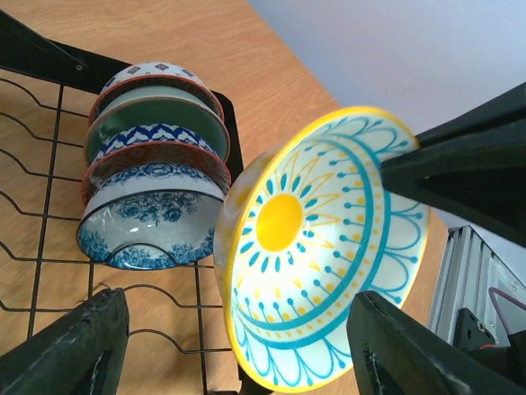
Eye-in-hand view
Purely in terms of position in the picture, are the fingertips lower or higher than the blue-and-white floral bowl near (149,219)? lower
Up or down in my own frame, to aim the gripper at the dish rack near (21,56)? up
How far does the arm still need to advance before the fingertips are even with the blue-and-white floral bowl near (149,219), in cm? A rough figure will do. 20cm
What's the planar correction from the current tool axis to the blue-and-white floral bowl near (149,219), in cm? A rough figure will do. 8cm left, then 9cm down
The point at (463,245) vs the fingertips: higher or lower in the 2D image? higher
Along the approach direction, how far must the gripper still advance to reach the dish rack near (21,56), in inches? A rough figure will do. 10in
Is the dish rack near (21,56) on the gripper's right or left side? left
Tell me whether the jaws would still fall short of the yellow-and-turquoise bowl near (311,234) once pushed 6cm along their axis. yes
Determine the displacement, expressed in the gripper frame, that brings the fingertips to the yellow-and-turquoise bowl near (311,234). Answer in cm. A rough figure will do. 4cm right, then 4cm down, then 9cm forward
